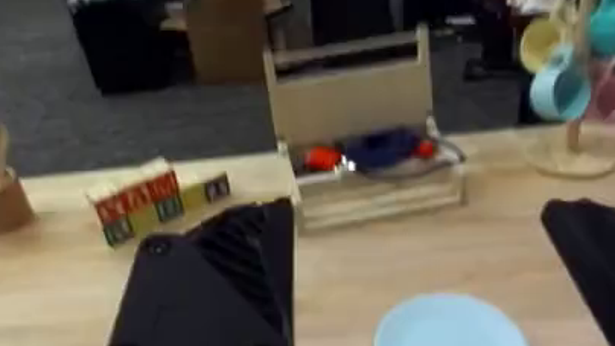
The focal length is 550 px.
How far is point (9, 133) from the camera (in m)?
2.981
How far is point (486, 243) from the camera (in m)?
0.534
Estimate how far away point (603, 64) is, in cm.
58.6
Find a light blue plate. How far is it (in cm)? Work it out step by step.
Location: (445, 329)
Endpoints: (378, 329), (518, 329)
Size in the image = 518 − 378 = 140 px
Actual size ≈ 10.8 cm
Distance = focal length × actual size / size in the image = 550 × 10.8 / 140 = 42.4 cm
